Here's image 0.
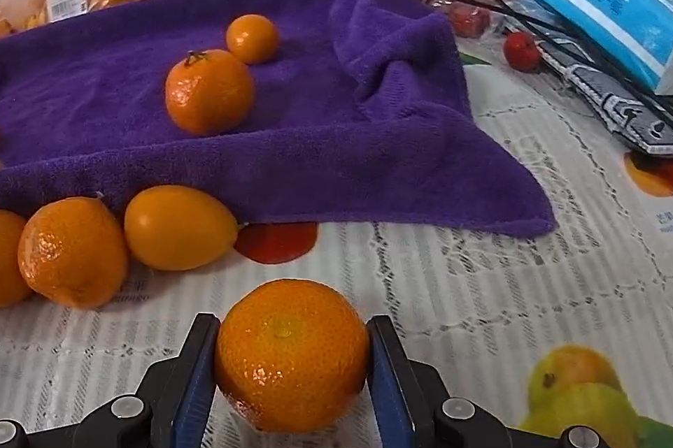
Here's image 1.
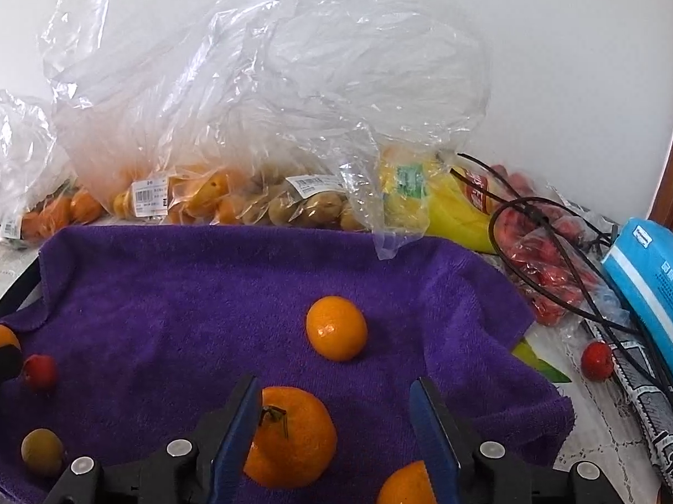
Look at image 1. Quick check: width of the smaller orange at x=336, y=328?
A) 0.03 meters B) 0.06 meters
A)

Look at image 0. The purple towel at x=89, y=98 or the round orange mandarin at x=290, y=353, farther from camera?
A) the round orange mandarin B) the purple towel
B)

